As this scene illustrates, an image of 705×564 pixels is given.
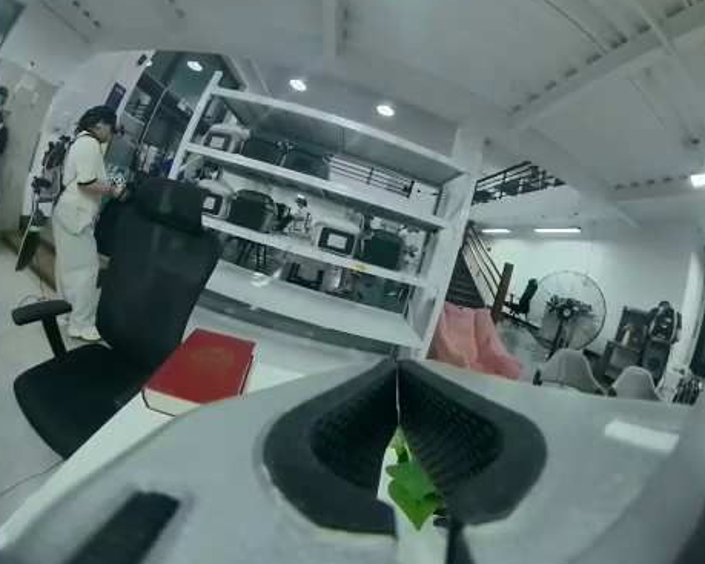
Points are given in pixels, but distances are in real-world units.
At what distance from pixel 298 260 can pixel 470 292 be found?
3837 mm

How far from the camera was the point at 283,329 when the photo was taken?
2248 millimetres

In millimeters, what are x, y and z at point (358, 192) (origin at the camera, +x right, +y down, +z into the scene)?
(28, -550, 1376)

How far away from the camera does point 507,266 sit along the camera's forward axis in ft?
13.60

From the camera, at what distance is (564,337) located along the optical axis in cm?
309.6

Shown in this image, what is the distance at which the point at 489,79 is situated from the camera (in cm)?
141.6

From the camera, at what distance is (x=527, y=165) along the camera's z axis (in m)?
4.26

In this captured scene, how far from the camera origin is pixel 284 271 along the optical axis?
395.3 cm

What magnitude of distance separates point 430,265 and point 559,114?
207.8 cm

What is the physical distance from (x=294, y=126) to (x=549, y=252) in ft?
18.16

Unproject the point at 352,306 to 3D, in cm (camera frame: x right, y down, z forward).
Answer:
(-0.2, 21.1, 202.1)

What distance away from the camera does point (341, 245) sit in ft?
5.20

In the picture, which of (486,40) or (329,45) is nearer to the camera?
(486,40)

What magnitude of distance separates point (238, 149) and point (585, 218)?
572.0cm

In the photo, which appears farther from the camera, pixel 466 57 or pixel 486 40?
pixel 466 57

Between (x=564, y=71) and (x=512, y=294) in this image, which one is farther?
(x=512, y=294)

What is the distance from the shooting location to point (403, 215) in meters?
1.59
